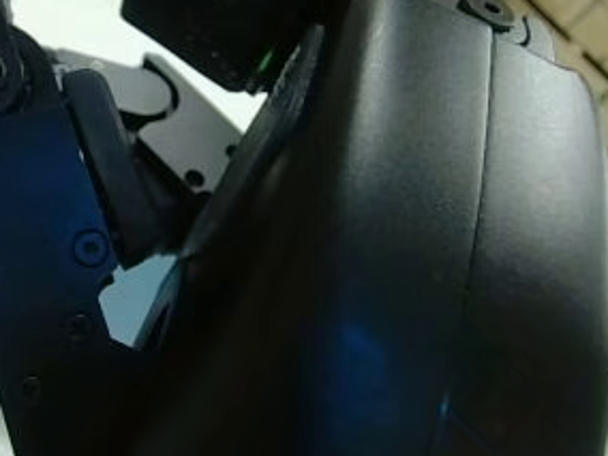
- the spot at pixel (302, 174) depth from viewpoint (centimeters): 6.3
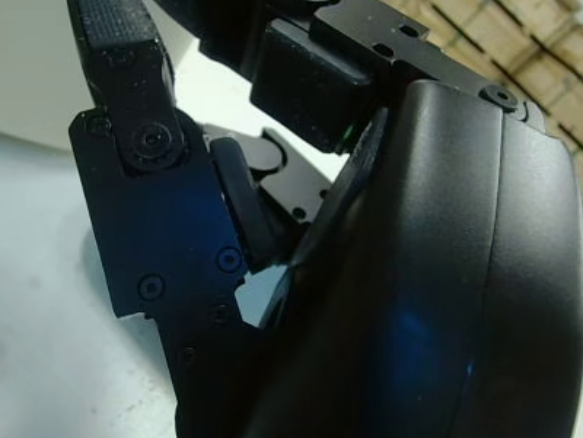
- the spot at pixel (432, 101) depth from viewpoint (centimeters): 7.1
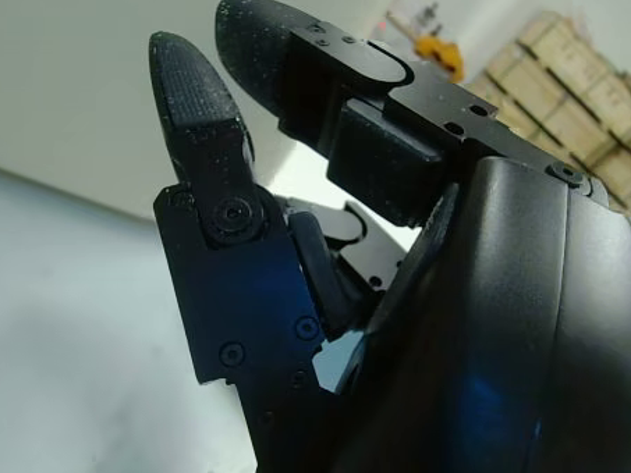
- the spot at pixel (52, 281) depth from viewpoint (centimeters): 17.0
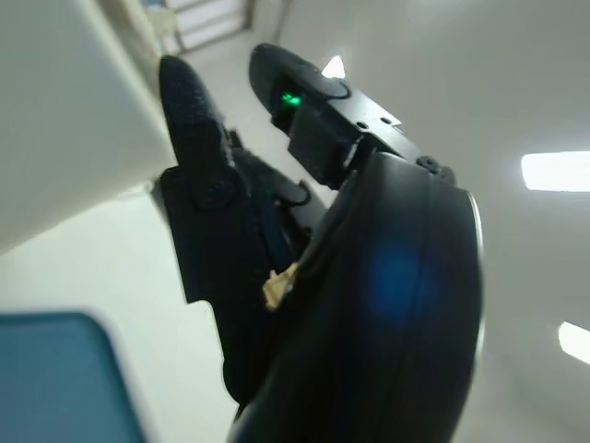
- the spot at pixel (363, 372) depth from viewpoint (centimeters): 5.1
